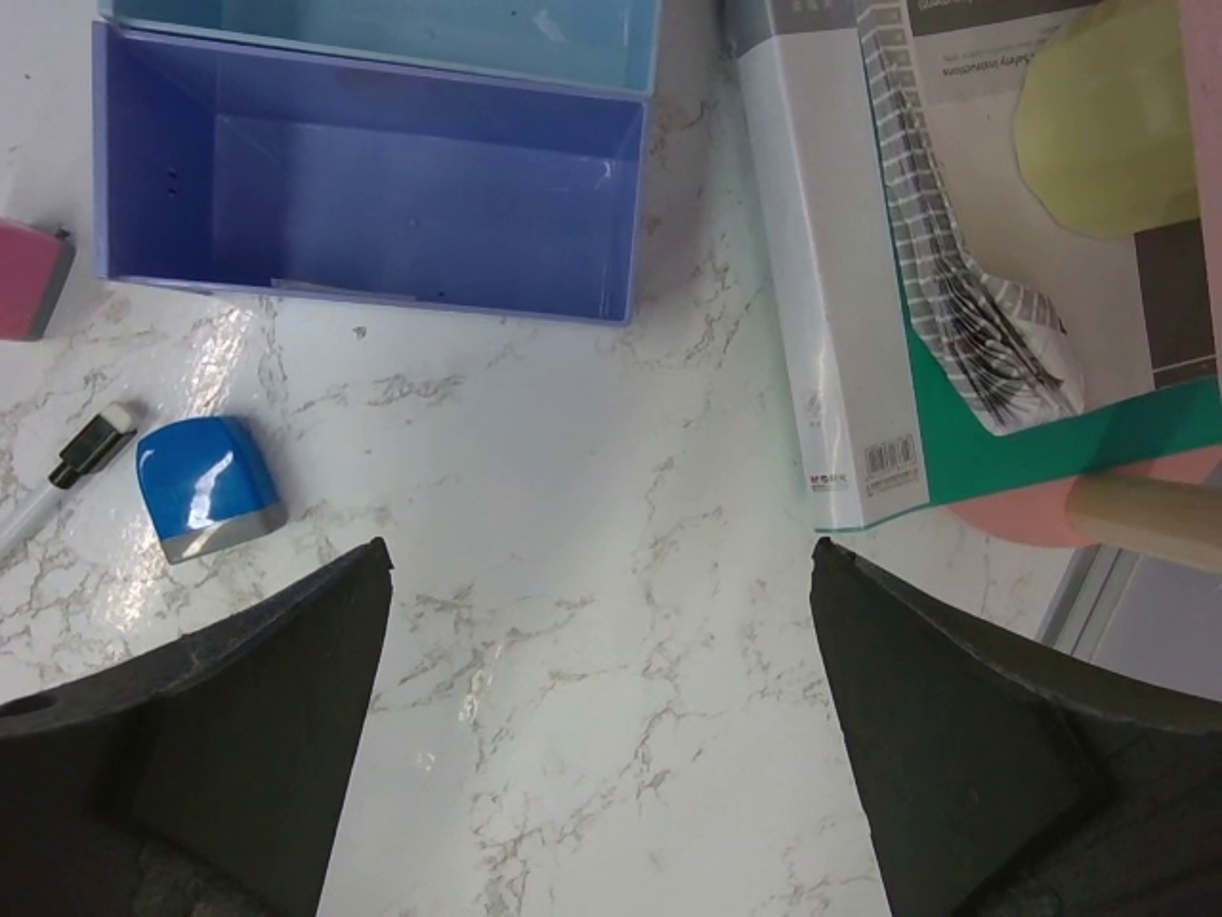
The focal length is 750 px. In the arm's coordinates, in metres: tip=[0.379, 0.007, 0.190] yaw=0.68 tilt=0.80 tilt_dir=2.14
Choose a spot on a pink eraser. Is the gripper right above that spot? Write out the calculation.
Pink eraser: pixel (35, 258)
Going straight down, the gripper lands at: (553, 480)
Offset right in the picture ≈ -0.192 m
Offset up in the picture ≈ 0.087 m
Picture right, in the arm's axes = (cos(yaw), sin(yaw)) = (cos(0.68), sin(0.68)) = (0.778, 0.629)
Picture up, in the arm's axes = (-sin(yaw), cos(yaw)) = (-0.629, 0.778)
Move = offset right * picture right + offset up * picture up = -0.192 * (0.778, 0.629) + 0.087 * (-0.629, 0.778) = (-0.204, -0.053) m
Target = tip + move = (0.379, 0.007) + (-0.204, -0.053) = (0.175, -0.046) m
Length of the move = sqrt((-0.204)^2 + (-0.053)^2) = 0.211 m
Lined up (within 0.02 m)? 0.211 >= 0.02, so no
